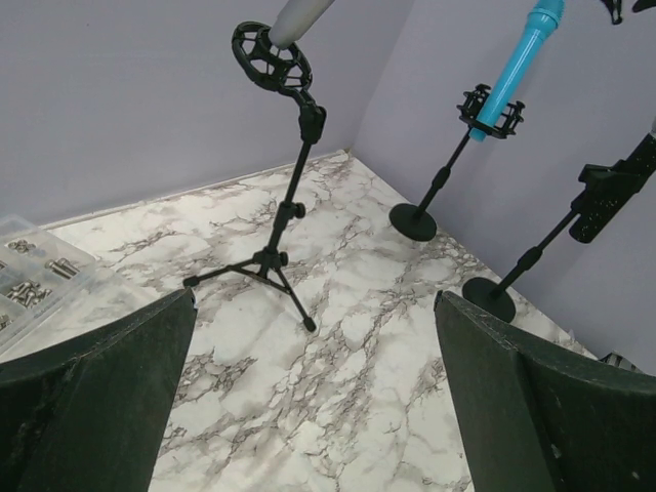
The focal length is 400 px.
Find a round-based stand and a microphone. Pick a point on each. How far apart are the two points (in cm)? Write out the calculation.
Round-based stand: at (477, 289), depth: about 77.9 cm
Microphone: at (545, 17), depth: about 59.9 cm
Difference in the image plane: about 42.9 cm
Depth difference = 77.9 - 59.9 = 18.0 cm
Distance = sqrt(difference in the image plane^2 + depth difference^2) = sqrt(42.9^2 + 18.0^2) = 46.5 cm
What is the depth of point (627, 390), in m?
0.057
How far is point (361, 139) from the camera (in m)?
1.030
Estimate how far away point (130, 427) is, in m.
0.104
